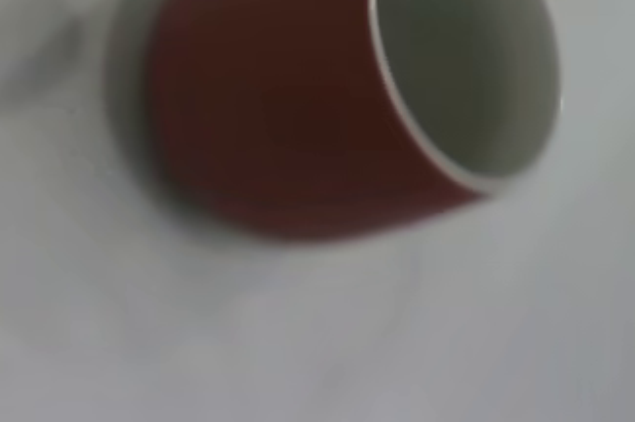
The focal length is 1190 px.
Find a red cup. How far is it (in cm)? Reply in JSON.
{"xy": [352, 65], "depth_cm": 27.8}
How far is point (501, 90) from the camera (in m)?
0.325
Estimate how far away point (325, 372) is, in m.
0.361
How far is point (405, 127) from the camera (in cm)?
27.7
